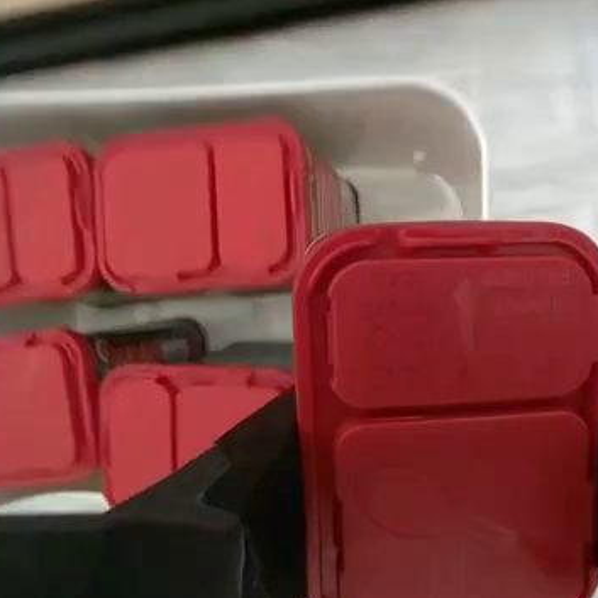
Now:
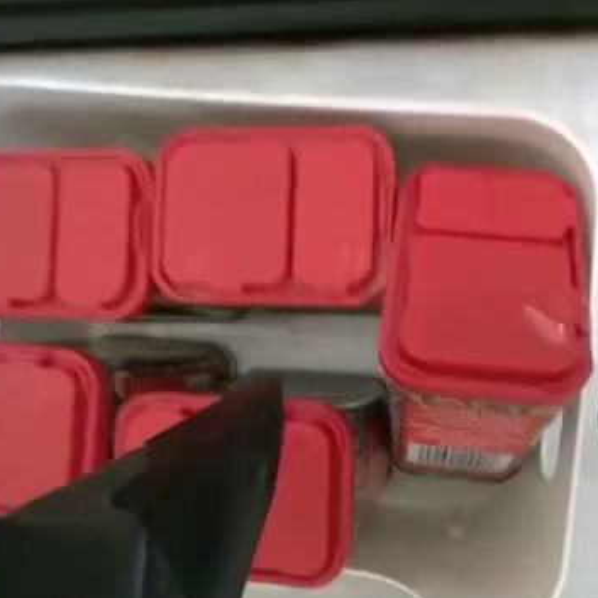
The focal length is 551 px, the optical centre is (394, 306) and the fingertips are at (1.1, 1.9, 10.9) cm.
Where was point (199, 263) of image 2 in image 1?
[137, 257]
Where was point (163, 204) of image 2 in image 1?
[102, 203]
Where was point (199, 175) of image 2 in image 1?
[131, 174]
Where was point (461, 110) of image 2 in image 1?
[377, 86]
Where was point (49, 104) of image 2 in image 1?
[1, 115]
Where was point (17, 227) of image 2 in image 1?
out of view
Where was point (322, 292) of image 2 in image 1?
[247, 273]
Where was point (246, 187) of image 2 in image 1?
[172, 181]
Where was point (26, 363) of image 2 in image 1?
[15, 347]
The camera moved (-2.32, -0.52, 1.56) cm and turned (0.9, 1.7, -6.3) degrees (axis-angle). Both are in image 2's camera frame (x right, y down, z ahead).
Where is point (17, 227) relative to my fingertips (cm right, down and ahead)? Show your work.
Same point in image 1: out of view, so can't triangulate
Estimated depth ≈ 14.9 cm
Right of the camera = (x − centre x) × depth / focal length = (17 − 394) × 14.9 / 551 = -10.2 cm
Down from the camera = (y − centre y) × depth / focal length = (227 − 306) × 14.9 / 551 = -2.1 cm
Offset = (right, down, depth) − fingertips = (-10.2, -2.1, 14.9) − (1.1, 1.9, 10.9) = (-11.3, -4.0, 4.0) cm
Between the fingers? no
